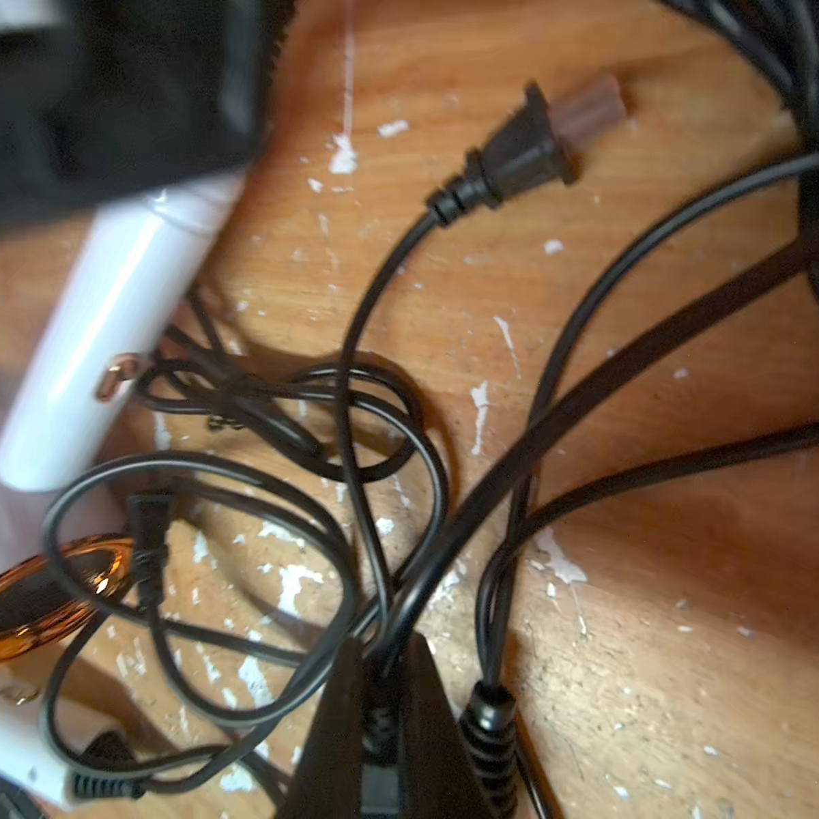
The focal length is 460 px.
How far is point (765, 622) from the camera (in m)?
0.112
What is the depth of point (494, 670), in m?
0.132
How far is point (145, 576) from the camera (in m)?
0.177
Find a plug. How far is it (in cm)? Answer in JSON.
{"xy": [527, 155], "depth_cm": 11.5}
